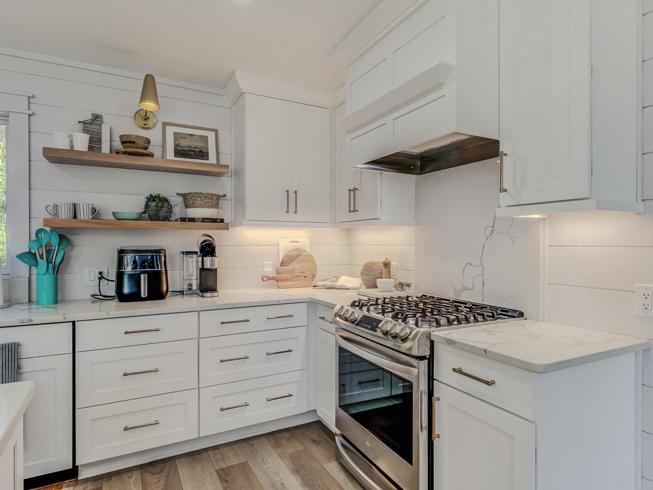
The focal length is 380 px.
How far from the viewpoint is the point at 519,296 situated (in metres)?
1.85

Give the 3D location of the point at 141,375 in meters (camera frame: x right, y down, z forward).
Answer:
(-1.04, 0.73, 2.17)

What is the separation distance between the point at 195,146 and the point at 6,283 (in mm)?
1456

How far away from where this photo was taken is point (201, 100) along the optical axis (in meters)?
2.93

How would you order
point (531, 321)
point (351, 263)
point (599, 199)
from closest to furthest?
1. point (599, 199)
2. point (531, 321)
3. point (351, 263)

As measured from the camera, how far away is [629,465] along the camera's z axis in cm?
137

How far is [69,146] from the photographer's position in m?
2.43

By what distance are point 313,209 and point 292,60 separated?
1065 millimetres

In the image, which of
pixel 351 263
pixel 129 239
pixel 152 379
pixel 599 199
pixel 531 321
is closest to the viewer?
pixel 599 199

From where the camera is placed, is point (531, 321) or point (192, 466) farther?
point (192, 466)

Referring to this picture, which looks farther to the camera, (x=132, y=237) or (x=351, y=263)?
(x=351, y=263)

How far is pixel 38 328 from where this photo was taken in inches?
77.0

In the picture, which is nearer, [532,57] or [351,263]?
[532,57]

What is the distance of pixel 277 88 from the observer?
281 centimetres

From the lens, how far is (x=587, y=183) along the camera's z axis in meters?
1.28

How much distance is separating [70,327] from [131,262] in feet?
1.75

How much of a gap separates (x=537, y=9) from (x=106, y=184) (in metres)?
2.67

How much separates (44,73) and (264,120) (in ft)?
4.61

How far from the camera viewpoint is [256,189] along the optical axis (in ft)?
9.12

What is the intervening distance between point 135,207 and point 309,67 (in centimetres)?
156

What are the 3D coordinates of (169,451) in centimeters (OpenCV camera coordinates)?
(-95, 125, 232)

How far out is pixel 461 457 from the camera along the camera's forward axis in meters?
1.43

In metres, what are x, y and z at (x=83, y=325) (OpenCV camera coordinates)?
(-1.28, 0.42, 2.04)
